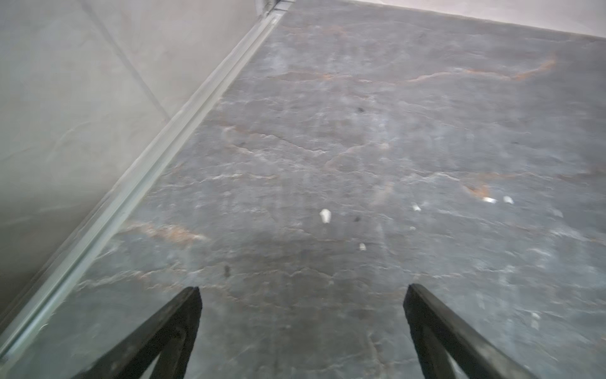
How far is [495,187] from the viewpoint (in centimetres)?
17.1

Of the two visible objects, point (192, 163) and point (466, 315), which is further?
point (192, 163)

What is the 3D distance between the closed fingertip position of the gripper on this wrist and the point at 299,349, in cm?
5.3

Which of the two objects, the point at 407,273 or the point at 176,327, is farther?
the point at 407,273

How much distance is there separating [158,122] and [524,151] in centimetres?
38.0

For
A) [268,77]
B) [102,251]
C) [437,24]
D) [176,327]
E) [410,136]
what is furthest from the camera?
[437,24]

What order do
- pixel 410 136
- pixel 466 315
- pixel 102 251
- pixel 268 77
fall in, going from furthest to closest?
pixel 268 77, pixel 410 136, pixel 102 251, pixel 466 315

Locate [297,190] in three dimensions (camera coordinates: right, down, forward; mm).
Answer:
(-4, 6, 175)

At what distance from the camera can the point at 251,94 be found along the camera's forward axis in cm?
23.5

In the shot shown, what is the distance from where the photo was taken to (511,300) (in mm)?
135

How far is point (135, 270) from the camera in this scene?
15.1 cm

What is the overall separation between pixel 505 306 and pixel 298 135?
0.619ft

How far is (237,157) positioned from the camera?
0.637ft

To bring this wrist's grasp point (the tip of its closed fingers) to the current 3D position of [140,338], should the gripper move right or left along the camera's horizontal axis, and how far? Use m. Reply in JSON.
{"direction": "left", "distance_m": 0.049}

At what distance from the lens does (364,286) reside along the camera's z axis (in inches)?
5.56

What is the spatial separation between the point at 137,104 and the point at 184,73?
7.1 cm

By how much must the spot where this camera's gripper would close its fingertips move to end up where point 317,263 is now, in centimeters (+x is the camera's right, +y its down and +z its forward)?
(1.0, 0.2, 5.3)

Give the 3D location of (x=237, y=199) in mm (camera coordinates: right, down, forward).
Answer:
(-53, 12, 174)

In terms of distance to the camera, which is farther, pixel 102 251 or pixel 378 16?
pixel 378 16

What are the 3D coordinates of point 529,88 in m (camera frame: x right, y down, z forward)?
(0.237, -0.093, 0.221)

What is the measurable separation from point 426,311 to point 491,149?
0.580 ft

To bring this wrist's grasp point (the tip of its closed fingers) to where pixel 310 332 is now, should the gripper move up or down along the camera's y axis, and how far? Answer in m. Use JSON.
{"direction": "down", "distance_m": 0.035}

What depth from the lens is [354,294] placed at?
139 millimetres

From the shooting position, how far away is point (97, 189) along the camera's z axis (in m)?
0.219

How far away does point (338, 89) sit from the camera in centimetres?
23.0

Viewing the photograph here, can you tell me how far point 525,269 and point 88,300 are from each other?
295 millimetres

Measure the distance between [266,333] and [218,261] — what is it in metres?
0.055
